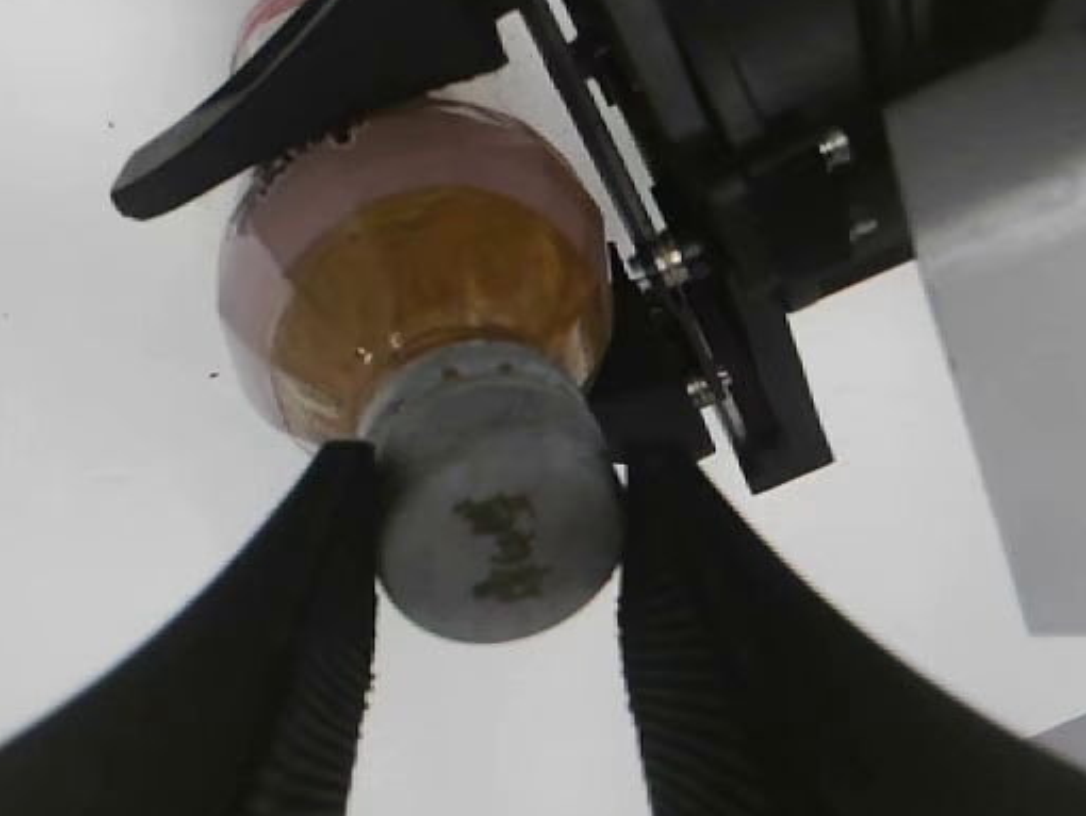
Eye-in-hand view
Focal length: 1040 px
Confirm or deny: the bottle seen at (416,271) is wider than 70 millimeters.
No

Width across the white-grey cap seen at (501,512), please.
0.025 meters

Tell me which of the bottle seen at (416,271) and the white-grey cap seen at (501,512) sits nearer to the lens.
The white-grey cap

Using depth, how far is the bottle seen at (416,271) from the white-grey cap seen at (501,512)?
0.039 meters

